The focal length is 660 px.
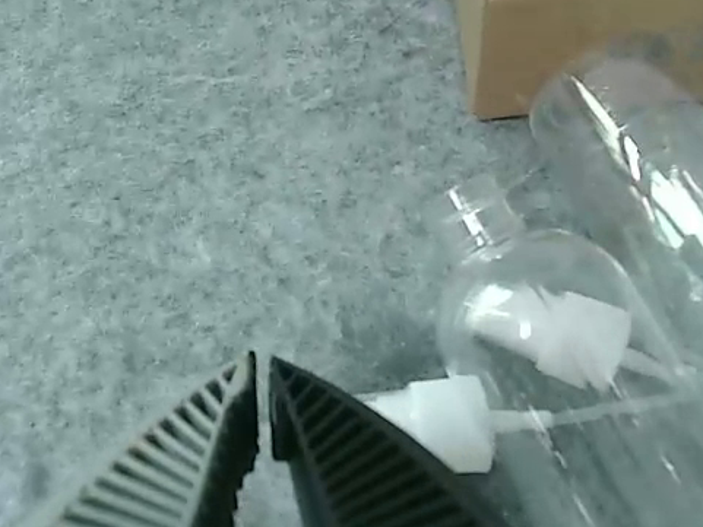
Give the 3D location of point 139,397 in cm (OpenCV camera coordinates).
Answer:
(-6.0, 3.8, 18.5)

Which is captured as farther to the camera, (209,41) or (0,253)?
(209,41)

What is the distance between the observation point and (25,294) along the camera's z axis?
203mm

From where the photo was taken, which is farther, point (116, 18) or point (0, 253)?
point (116, 18)

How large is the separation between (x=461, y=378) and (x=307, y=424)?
0.064 meters

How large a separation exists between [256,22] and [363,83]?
1.97 inches

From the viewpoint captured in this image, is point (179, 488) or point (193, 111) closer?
point (179, 488)

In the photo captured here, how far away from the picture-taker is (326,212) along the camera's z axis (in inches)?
7.97

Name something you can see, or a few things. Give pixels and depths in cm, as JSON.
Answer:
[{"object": "bottle", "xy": [547, 304], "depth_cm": 16.4}]

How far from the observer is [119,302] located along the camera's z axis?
0.648 ft

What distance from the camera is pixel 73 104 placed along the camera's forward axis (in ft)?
0.762

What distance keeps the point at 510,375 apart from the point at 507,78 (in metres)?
0.084

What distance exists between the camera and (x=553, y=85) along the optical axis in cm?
18.5

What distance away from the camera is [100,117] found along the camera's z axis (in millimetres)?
228

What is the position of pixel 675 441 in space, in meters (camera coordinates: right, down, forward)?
(0.077, 0.042, 0.160)

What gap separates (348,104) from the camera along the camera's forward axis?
0.218m

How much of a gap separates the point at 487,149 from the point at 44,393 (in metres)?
0.151

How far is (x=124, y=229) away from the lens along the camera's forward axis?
20.8 cm
